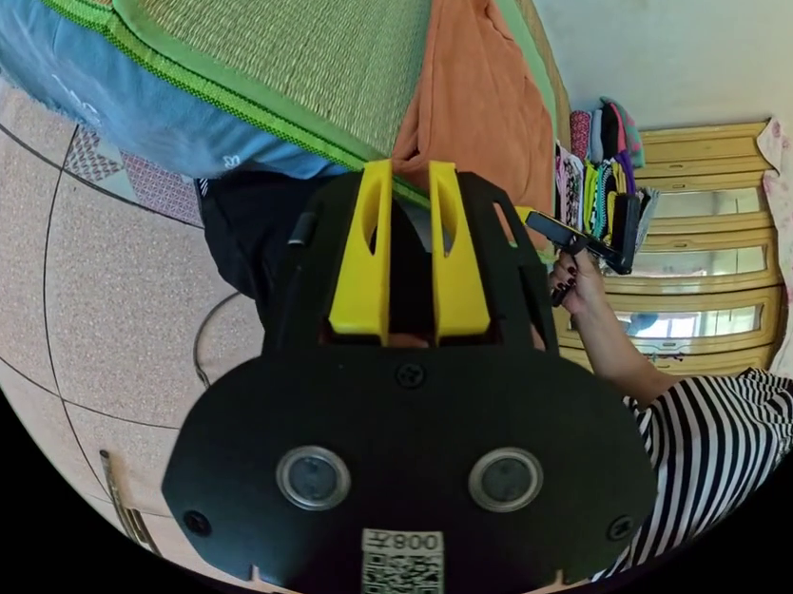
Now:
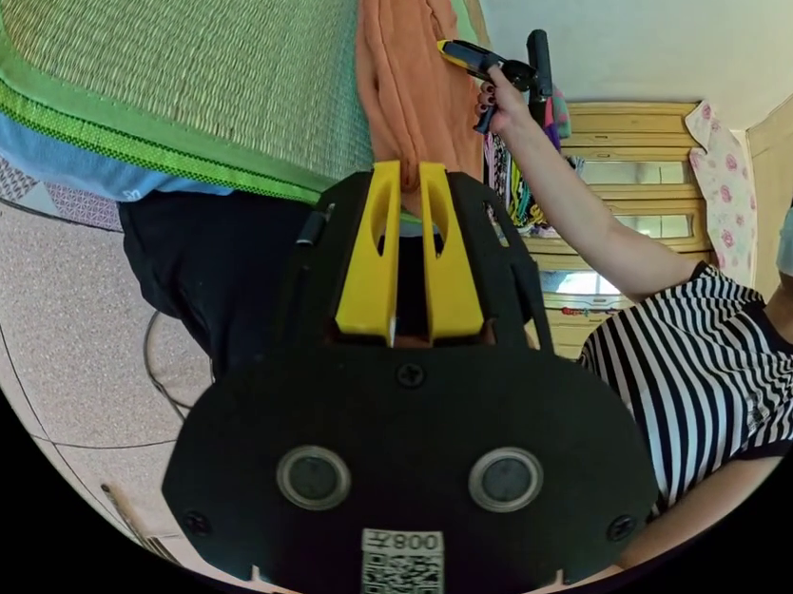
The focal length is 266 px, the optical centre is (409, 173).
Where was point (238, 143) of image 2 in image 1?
[333, 123]
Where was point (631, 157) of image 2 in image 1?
[707, 186]
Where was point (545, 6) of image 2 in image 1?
[608, 30]
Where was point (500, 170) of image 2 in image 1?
[572, 200]
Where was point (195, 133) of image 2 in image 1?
[300, 108]
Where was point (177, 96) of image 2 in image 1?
[288, 77]
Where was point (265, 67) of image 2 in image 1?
[357, 68]
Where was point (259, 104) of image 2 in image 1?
[352, 95]
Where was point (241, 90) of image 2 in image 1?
[338, 83]
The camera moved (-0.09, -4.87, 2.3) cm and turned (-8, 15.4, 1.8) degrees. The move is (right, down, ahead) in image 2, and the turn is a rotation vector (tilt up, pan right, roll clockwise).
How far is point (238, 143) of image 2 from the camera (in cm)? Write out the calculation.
Same point in image 1: (333, 123)
Lens distortion: too large to triangulate
Depth ≈ 16.8 cm
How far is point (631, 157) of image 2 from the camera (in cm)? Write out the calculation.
Same point in image 1: (707, 186)
Lens distortion: too large to triangulate
Depth ≈ 174.3 cm
